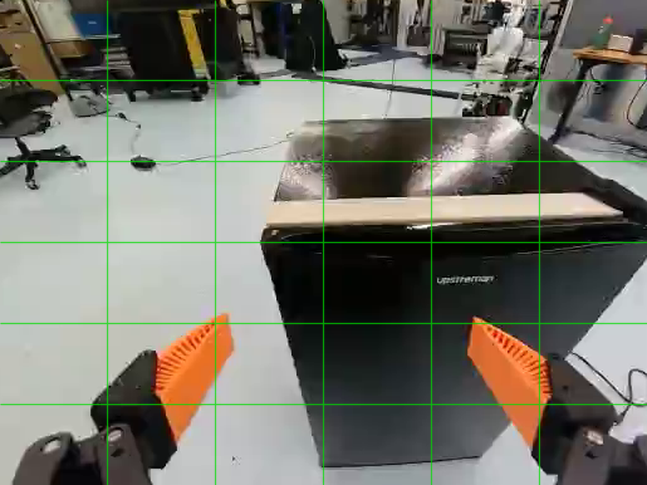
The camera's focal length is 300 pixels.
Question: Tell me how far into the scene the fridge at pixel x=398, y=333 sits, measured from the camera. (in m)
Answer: It's 0.438 meters away.

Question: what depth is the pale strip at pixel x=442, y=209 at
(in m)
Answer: 0.376 meters.

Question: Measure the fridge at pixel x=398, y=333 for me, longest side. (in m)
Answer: Maybe 0.857 meters.

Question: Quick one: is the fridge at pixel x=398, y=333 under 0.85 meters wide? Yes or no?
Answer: yes

